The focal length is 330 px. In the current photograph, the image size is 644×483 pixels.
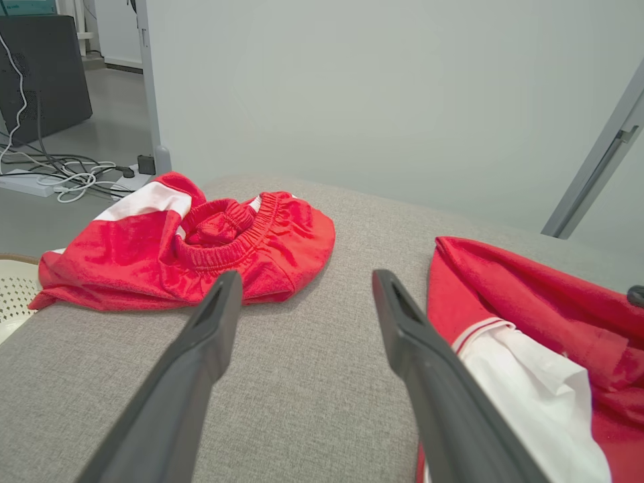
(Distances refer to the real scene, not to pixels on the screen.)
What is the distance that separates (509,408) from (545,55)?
620mm

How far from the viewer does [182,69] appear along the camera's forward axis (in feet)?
2.325

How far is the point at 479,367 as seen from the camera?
0.206 m

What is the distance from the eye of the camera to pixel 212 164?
82.5cm

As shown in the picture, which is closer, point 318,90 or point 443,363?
point 443,363

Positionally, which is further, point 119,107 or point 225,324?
point 119,107

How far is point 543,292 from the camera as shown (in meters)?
0.284

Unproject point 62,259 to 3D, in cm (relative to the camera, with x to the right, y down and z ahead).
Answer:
(-19.8, 1.4, 24.3)

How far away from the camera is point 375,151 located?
71.5 centimetres

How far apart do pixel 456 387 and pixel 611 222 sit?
2.796 ft

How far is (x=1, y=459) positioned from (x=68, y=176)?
1198 millimetres

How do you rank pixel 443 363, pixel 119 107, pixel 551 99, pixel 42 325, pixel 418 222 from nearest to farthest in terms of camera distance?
pixel 443 363, pixel 42 325, pixel 418 222, pixel 551 99, pixel 119 107

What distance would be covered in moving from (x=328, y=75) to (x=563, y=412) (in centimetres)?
64.2

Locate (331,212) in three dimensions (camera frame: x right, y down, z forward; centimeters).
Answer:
(1.1, -3.5, 41.3)

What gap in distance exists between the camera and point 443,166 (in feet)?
2.291

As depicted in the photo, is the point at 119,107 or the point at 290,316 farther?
the point at 119,107

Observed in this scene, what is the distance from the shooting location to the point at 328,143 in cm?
72.8

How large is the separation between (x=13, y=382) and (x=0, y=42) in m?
1.489

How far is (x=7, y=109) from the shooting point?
3.788ft

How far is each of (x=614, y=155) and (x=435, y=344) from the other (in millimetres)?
786

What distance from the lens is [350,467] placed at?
184mm

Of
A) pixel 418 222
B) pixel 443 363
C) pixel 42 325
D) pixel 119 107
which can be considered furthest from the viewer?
pixel 119 107

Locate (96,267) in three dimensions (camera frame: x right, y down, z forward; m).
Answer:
(-0.169, 0.020, 0.242)
